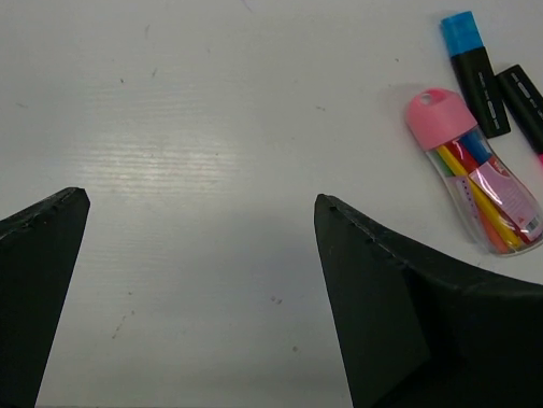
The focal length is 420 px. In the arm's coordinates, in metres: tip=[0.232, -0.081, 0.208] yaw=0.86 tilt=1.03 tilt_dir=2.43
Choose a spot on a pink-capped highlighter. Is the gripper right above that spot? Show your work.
Pink-capped highlighter: pixel (532, 115)
Spot straight below the gripper: (207, 208)
Error right in the picture ~ 0.259 m
Error up in the picture ~ 0.075 m
Picture right, in the arm's axes = (cos(yaw), sin(yaw)) = (cos(0.86), sin(0.86)) = (0.652, 0.758)
Picture up, in the arm's axes = (-sin(yaw), cos(yaw)) = (-0.758, 0.652)
Move = error right * picture right + error up * picture up = 0.259 * (0.652, 0.758) + 0.075 * (-0.758, 0.652) = (0.112, 0.245) m
Goal = tip + move = (0.232, -0.081) + (0.112, 0.245) = (0.344, 0.164) m
Distance to move = sqrt(0.112**2 + 0.245**2) = 0.269 m
Lined up (within 0.02 m)? 0.269 >= 0.02, so no
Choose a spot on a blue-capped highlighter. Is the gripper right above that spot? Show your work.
Blue-capped highlighter: pixel (471, 72)
Spot straight below the gripper: (207, 208)
Error right in the picture ~ 0.212 m
Error up in the picture ~ 0.110 m
Picture right, in the arm's axes = (cos(yaw), sin(yaw)) = (cos(0.86), sin(0.86)) = (0.652, 0.758)
Picture up, in the arm's axes = (-sin(yaw), cos(yaw)) = (-0.758, 0.652)
Move = error right * picture right + error up * picture up = 0.212 * (0.652, 0.758) + 0.110 * (-0.758, 0.652) = (0.055, 0.232) m
Goal = tip + move = (0.232, -0.081) + (0.055, 0.232) = (0.287, 0.151) m
Distance to move = sqrt(0.055**2 + 0.232**2) = 0.238 m
Lined up (within 0.02 m)? 0.238 >= 0.02, so no
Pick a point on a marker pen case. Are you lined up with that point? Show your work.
Marker pen case: pixel (479, 173)
Spot straight below the gripper: (207, 208)
Error right in the picture ~ 0.197 m
Error up in the picture ~ 0.026 m
Picture right, in the arm's axes = (cos(yaw), sin(yaw)) = (cos(0.86), sin(0.86)) = (0.652, 0.758)
Picture up, in the arm's axes = (-sin(yaw), cos(yaw)) = (-0.758, 0.652)
Move = error right * picture right + error up * picture up = 0.197 * (0.652, 0.758) + 0.026 * (-0.758, 0.652) = (0.109, 0.166) m
Goal = tip + move = (0.232, -0.081) + (0.109, 0.166) = (0.341, 0.085) m
Distance to move = sqrt(0.109**2 + 0.166**2) = 0.199 m
Lined up (within 0.02 m)? 0.199 >= 0.02, so no
